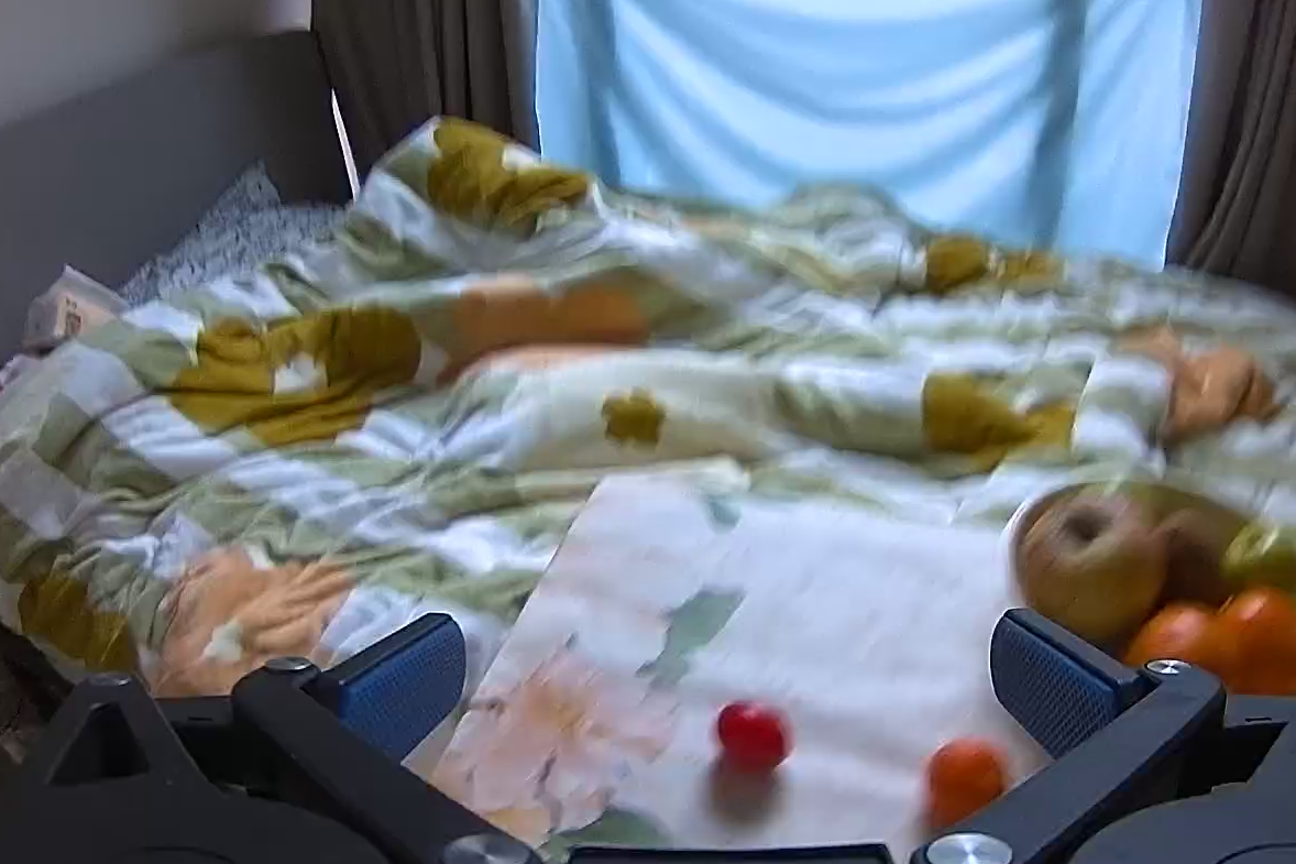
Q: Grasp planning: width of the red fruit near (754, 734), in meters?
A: 0.028m
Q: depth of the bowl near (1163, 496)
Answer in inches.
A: 16.5in
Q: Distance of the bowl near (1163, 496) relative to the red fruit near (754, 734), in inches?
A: 10.9in
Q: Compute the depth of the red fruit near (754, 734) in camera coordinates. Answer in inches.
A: 11.9in
